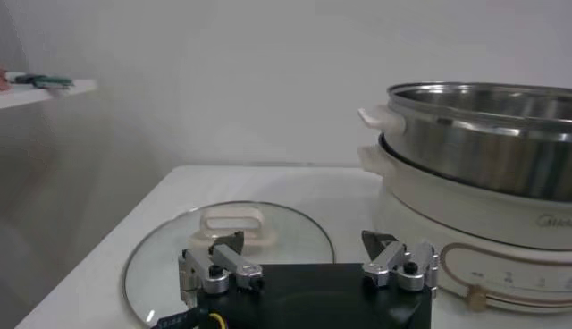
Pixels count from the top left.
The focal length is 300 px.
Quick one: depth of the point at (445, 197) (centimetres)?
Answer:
31.2 centimetres
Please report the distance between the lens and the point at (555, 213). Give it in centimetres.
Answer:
26.4 centimetres
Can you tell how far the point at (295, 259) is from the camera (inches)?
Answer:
16.1 inches
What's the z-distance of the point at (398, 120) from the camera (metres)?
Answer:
0.349 metres
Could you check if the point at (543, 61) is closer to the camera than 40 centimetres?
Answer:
no
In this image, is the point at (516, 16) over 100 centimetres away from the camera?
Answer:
no
